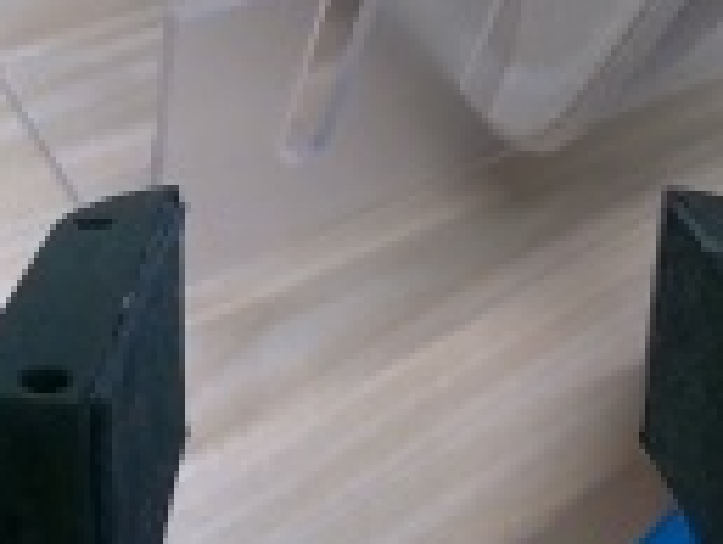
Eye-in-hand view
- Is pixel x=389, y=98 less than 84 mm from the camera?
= nope
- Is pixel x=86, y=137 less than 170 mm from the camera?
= nope
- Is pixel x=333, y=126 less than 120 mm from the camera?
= nope
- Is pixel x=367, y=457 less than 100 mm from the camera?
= nope
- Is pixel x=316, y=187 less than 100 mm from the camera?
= nope
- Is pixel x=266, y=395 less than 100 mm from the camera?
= nope
